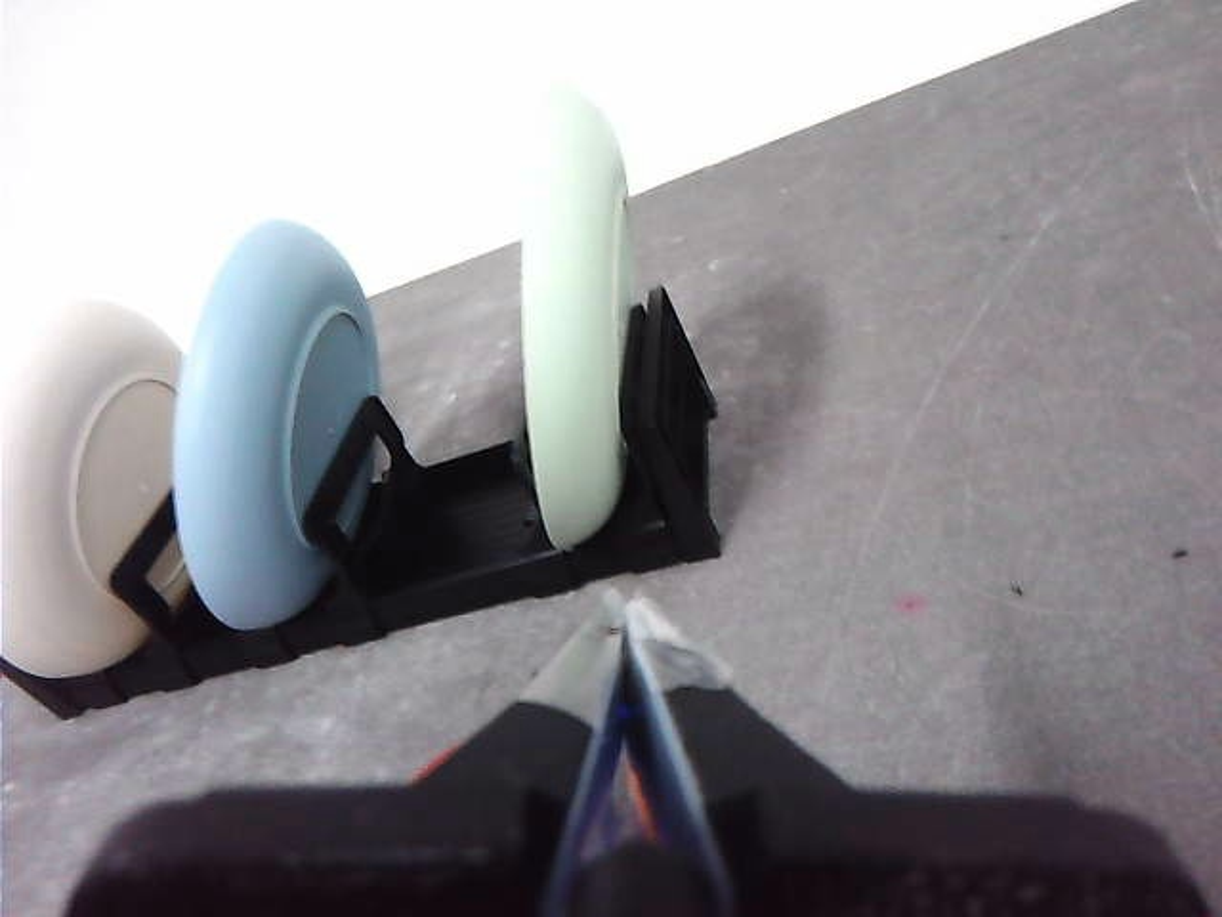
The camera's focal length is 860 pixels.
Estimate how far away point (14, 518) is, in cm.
37.9
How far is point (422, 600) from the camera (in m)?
0.425
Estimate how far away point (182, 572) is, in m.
0.486
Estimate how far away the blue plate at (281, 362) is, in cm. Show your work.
Real span ≈ 18.3 cm
Opposite edges: (219, 618), (316, 234)
Span in pixels = sqrt((316 - 219)^2 + (618 - 234)^2) = 396 px
Depth = focal length * real span / span in pixels = 860 * 18.3 / 396 = 39.7 cm
